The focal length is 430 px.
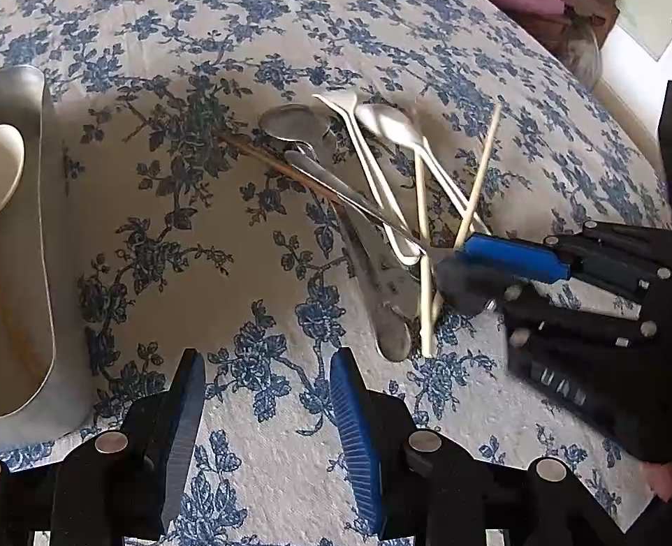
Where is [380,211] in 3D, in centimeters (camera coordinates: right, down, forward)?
(2.6, -3.5, 24.7)

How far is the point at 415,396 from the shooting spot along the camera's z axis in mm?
202

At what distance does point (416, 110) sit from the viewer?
31.2 cm

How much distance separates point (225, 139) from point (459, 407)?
20.7cm

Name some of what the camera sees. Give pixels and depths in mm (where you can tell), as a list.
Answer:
- metal ladle-like spoon [290,124]: 272 mm
- metal tray [39,225]
- blue floral cloth [200,23]: 318 mm

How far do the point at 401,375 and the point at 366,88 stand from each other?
0.722ft

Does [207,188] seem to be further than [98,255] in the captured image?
Yes

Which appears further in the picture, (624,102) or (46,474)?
(624,102)

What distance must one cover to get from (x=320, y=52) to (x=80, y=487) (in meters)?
0.35

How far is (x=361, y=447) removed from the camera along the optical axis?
0.09 m

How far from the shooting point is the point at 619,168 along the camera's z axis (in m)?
0.36

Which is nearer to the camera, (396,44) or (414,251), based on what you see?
(414,251)

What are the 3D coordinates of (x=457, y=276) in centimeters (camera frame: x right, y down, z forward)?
(5.9, 0.2, 20.2)

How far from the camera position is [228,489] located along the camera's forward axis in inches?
6.34

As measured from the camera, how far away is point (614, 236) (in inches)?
7.11

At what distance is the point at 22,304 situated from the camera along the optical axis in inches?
6.80

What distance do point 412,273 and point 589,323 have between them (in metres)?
0.11

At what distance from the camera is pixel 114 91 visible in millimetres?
257
